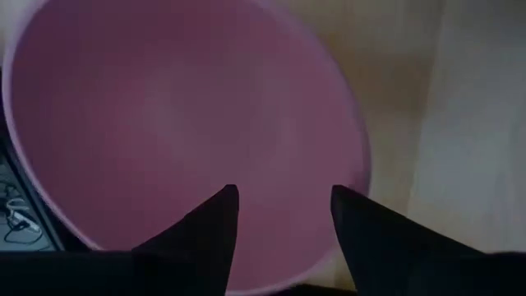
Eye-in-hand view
how much further forward from the gripper tips to the pale pink bowl at pixel column 181, row 123
(A) 10.1 cm
(B) 6.0 cm
B
In image space from the wrist cam, does the gripper go up or down toward the pale pink bowl at pixel column 181, row 123?
(A) up
(B) down
A
How much lateral travel brings the tool tip in line with the pale pink bowl at pixel column 181, row 123?
(A) right 6.1 cm
(B) left 6.1 cm
B
